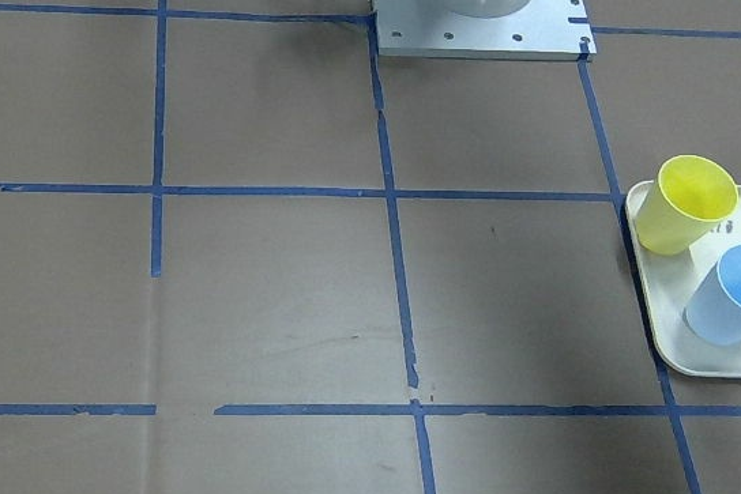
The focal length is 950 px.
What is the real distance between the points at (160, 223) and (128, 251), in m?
0.04
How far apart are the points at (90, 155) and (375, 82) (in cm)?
32.6
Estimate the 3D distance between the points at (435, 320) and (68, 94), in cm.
45.8
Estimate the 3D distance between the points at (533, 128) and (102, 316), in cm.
51.1
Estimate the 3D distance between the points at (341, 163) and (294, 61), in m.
0.15
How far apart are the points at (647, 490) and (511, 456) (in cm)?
12.0
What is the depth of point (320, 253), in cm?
94.2
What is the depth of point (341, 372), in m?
0.88
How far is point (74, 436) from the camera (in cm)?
83.6
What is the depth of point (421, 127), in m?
1.03
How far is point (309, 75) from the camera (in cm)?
105.1
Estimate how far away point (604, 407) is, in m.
0.87
